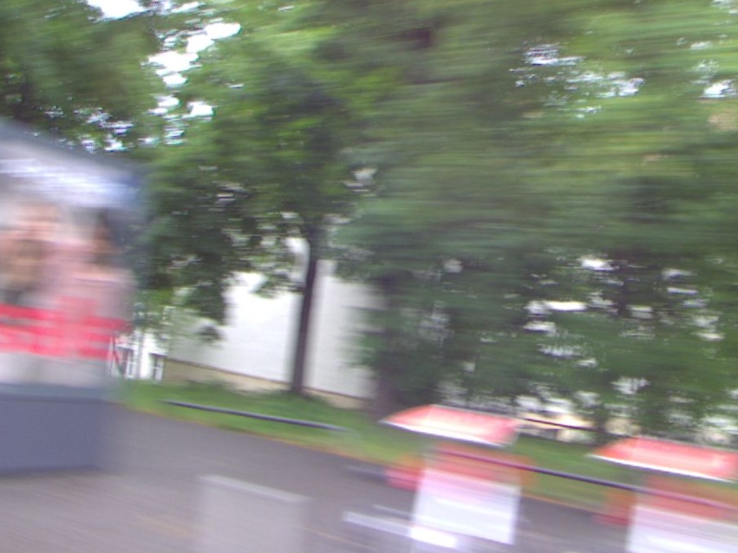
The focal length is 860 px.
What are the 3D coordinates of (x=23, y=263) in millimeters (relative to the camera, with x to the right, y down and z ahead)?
(-2574, -70, 6681)

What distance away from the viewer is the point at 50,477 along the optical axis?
22.6 feet

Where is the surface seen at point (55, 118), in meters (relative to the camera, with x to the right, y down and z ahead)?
(-5.83, -2.79, 16.88)

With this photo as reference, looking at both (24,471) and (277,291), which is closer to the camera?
(24,471)

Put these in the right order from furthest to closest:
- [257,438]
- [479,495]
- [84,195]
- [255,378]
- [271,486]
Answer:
[255,378] → [257,438] → [271,486] → [84,195] → [479,495]

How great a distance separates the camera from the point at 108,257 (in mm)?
7228

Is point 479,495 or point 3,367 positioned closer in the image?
point 479,495

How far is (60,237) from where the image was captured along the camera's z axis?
6.91 meters

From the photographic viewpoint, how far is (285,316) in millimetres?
28984

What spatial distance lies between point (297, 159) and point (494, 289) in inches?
271

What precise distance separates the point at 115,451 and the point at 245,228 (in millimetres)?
13159

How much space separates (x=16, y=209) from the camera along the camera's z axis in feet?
21.8

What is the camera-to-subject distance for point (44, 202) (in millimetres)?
6811

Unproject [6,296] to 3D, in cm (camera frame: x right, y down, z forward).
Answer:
(-266, 16, 656)

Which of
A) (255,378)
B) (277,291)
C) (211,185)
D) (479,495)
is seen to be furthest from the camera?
(255,378)

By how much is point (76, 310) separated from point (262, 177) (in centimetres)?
1003

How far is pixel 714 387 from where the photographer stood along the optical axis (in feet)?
29.7

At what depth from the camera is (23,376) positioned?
6.68m

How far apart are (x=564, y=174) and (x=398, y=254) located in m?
4.59

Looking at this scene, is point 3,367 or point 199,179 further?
point 199,179

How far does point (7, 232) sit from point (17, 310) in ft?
1.83

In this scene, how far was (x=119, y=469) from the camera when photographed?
7.66 m

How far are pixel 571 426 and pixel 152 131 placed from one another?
23.9 metres
